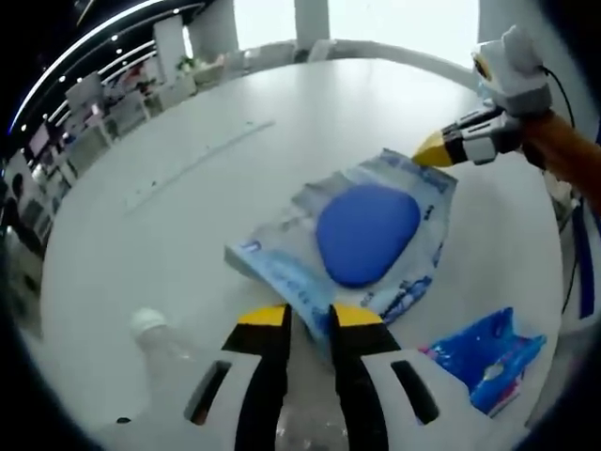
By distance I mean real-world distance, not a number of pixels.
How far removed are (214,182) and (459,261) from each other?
283 mm

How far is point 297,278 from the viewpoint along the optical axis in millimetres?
128

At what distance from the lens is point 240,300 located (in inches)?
5.44

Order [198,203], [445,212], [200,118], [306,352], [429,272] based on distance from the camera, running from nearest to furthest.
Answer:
[306,352] → [429,272] → [445,212] → [198,203] → [200,118]

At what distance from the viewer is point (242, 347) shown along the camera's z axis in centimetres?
7.0

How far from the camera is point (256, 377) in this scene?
0.053 metres

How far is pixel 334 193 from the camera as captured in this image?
0.586 feet

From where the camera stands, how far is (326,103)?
371mm

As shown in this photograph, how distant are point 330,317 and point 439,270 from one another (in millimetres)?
106

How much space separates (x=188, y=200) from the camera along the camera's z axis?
20.9 centimetres

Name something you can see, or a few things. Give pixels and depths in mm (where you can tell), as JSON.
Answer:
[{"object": "tabletop", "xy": [188, 188], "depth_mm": 224}, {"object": "small packet", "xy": [488, 357]}, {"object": "bottle", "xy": [161, 338]}]

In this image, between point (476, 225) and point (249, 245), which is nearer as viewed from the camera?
point (249, 245)

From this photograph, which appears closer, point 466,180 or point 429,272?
point 429,272

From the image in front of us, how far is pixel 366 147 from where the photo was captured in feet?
0.840

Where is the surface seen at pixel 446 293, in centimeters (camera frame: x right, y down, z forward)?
(11.4, 6.0, 12.8)

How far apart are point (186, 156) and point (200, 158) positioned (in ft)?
0.137

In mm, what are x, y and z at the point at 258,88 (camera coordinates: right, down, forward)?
(-156, -413, 510)
